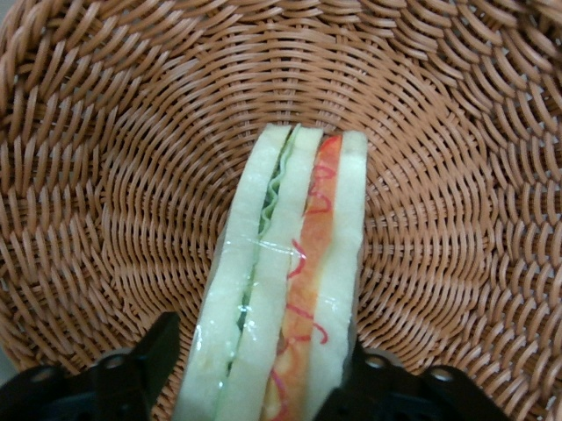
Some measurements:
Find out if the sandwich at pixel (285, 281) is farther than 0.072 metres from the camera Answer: Yes.
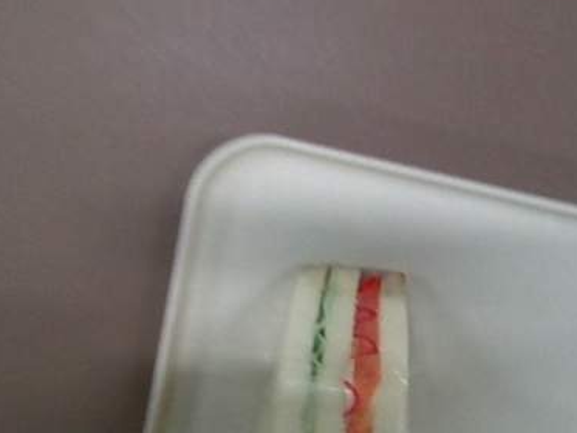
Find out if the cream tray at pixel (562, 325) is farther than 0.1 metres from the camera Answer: Yes.
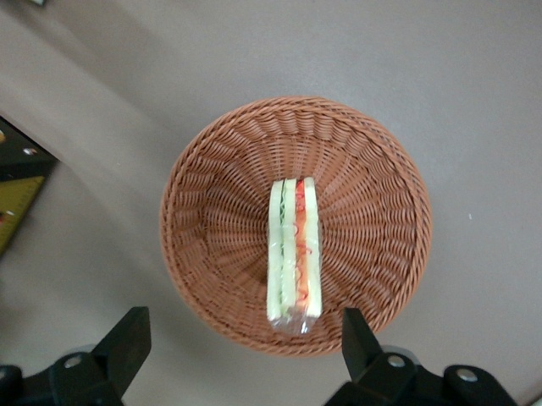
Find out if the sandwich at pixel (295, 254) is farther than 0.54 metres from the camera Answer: No.
